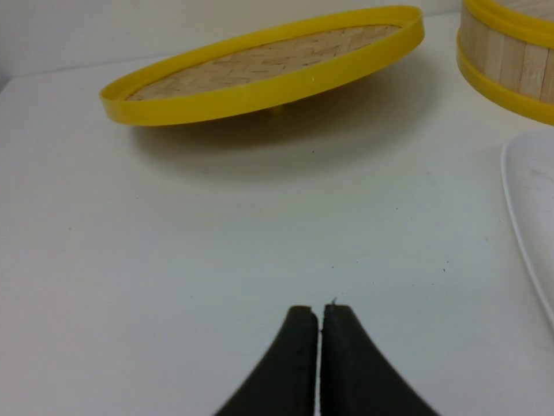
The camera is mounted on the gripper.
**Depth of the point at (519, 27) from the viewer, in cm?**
36.6 cm

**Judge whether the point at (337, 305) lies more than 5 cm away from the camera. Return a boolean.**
True

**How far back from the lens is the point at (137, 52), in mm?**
585 mm

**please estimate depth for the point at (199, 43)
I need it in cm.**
58.0 cm

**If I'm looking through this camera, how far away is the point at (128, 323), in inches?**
12.0 in

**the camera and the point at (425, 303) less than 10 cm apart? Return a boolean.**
False

